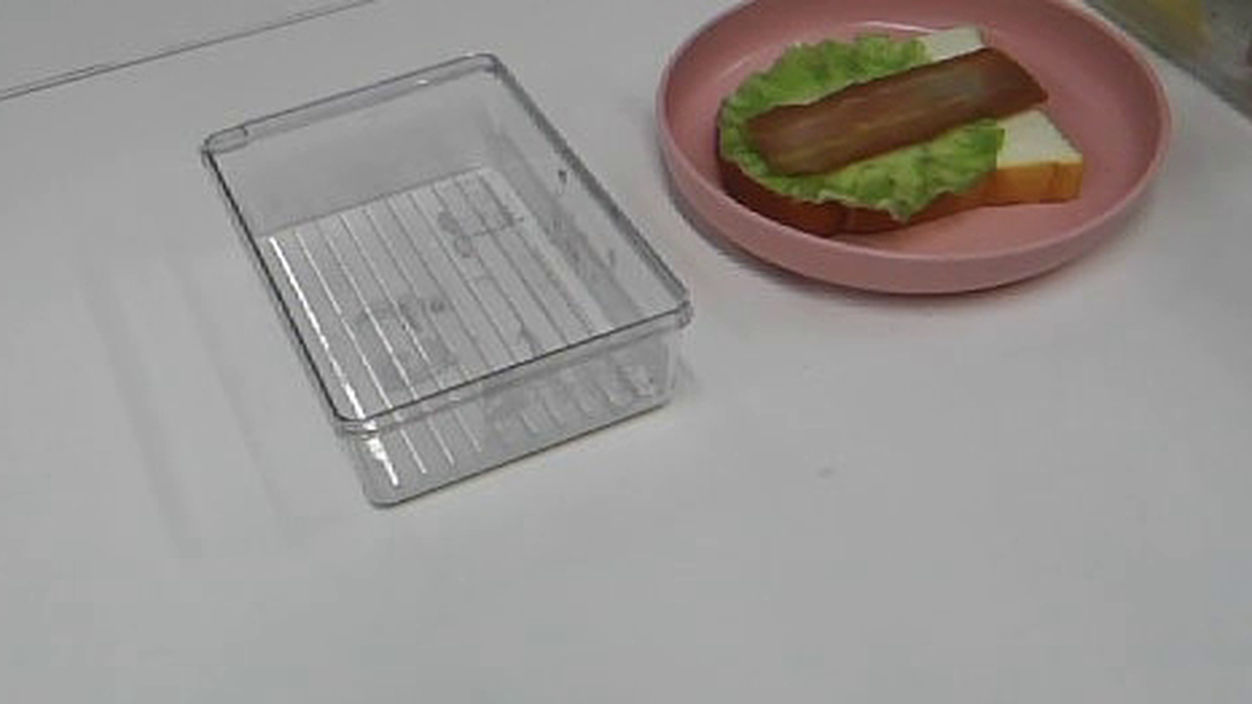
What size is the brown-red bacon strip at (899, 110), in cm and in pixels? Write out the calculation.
Real size ~ 12.4 cm
Opposite edges: (759, 151), (1028, 73)
Size in pixels = sqrt((1028 - 759)**2 + (151 - 73)**2) = 280 px
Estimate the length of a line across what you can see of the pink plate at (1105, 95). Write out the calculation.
Real size ~ 20.5 cm
Opposite edges: (659, 131), (1167, 131)
Size in pixels = 1167 - 659 = 508 px
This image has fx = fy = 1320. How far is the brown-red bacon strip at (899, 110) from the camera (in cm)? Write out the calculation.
Distance from the camera = focal length * real size / size in pixels = 1320 * 12.4 / 280 = 58.5 cm
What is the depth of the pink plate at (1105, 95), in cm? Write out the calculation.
Distance from the camera = focal length * real size / size in pixels = 1320 * 20.5 / 508 = 53.3 cm
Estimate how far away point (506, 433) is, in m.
0.47
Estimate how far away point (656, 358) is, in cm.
47.4
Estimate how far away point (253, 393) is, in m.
0.52
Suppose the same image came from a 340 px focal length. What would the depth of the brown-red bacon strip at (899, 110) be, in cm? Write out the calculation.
Distance from the camera = focal length * real size / size in pixels = 340 * 12.4 / 280 = 15.1 cm
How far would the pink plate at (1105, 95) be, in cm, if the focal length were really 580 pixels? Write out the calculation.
Distance from the camera = focal length * real size / size in pixels = 580 * 20.5 / 508 = 23.4 cm
